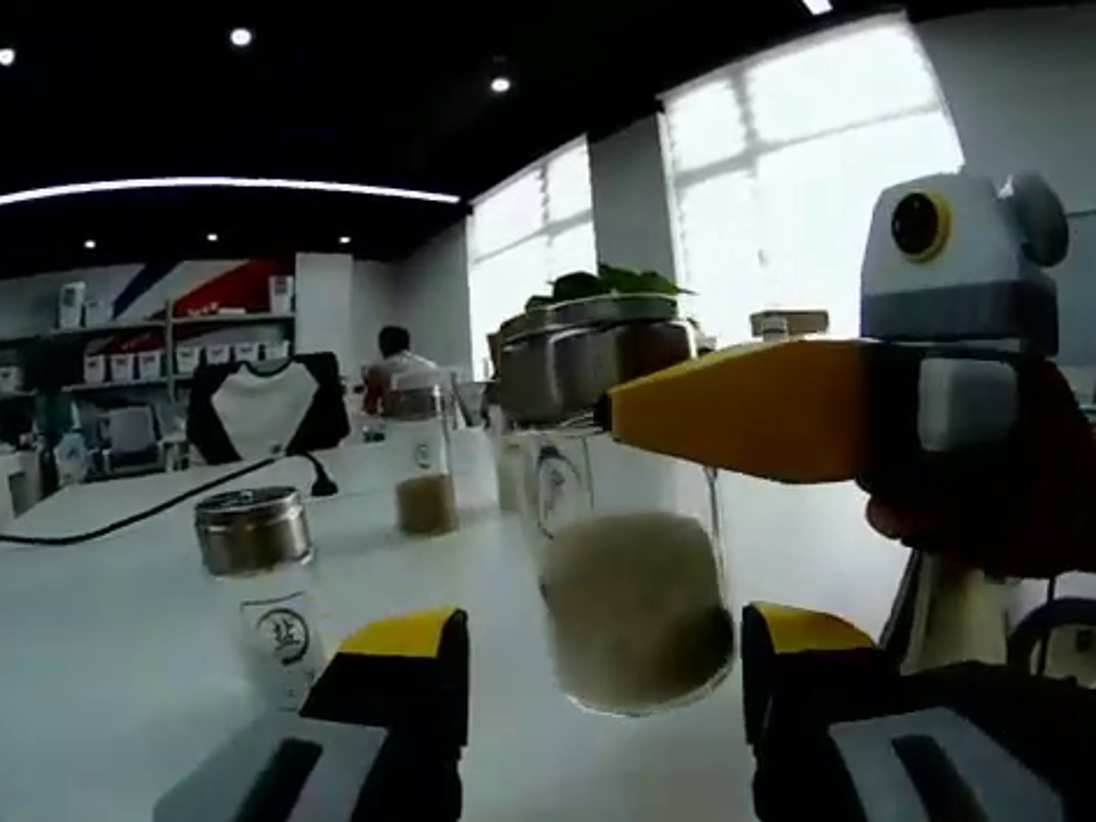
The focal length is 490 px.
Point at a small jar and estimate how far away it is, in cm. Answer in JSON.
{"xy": [622, 525], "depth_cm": 9.0}
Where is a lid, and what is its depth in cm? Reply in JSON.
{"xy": [250, 532], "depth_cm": 12.2}
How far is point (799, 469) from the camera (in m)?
0.08
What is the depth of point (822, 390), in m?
0.08
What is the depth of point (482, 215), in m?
4.27
